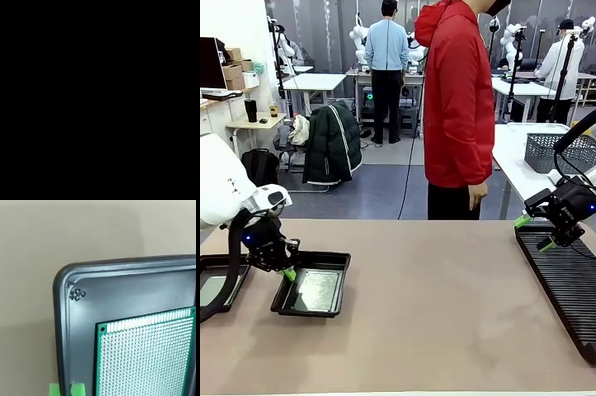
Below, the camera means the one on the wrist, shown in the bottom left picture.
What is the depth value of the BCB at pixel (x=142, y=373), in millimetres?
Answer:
179 mm
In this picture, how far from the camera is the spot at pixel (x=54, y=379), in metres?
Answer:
0.214 m
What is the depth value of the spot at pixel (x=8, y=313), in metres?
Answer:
0.190 m
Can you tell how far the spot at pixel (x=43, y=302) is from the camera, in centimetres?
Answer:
19.9 cm
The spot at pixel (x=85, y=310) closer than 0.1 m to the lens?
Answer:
no
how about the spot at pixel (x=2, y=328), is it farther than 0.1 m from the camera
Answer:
yes
